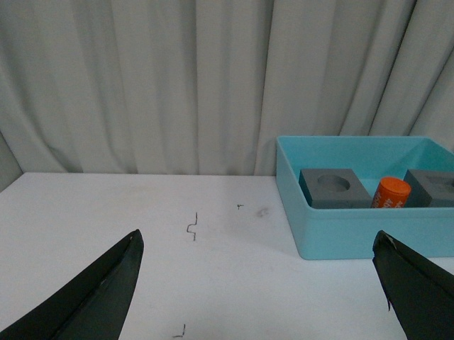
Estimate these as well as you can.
### Compute the distance along the gripper's forward axis from the finger tips to the box @ (327,234).
A. 217 mm
B. 334 mm
A

### Should the hand be moved left or right to match up with the box @ (327,234)?
A. left
B. right
B

### In the gripper's camera frame: up or down to point at the box @ (327,234)?
A. up
B. down
B

